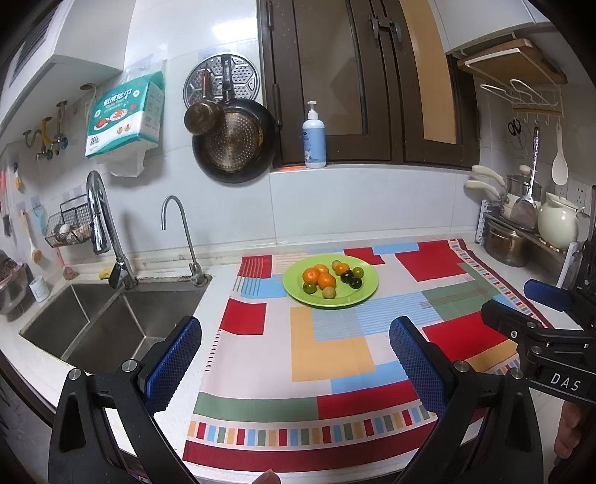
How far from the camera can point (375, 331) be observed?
1.223 ft

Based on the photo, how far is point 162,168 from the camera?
544mm

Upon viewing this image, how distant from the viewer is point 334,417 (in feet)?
0.770

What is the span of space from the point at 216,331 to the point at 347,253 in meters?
0.402

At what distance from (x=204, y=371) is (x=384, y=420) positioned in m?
0.271

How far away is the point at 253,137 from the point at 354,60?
420mm

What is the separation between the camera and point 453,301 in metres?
0.406

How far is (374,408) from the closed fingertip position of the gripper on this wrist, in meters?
0.227

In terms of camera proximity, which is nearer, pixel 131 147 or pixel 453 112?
pixel 131 147

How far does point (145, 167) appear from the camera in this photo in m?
0.538

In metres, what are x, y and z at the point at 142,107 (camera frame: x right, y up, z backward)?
(-0.370, 0.352, -0.378)

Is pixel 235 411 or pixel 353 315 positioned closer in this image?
pixel 235 411

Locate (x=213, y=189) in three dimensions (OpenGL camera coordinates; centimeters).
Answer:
(-22.3, 17.4, -58.2)

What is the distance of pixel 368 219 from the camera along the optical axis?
0.633 m

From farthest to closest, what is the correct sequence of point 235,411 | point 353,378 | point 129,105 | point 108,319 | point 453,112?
point 453,112 → point 108,319 → point 129,105 → point 353,378 → point 235,411

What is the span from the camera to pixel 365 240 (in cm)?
64.3

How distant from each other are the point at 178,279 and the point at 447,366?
26.73 inches

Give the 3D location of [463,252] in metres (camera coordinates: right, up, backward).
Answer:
(0.535, -0.001, -0.585)

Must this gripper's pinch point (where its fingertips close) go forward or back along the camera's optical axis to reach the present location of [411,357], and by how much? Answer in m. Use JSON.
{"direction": "back", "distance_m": 0.048}

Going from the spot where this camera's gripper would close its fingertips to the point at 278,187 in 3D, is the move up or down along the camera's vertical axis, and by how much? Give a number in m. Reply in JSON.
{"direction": "up", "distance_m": 0.208}

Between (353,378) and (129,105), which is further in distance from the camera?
(129,105)

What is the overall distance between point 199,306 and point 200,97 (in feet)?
1.724

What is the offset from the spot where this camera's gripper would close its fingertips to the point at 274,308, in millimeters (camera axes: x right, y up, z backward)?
(-43, -80, -328)

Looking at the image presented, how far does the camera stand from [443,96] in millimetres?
522

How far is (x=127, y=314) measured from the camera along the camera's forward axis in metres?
0.576

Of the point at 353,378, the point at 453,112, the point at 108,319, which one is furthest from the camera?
the point at 453,112

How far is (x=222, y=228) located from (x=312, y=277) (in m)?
0.307
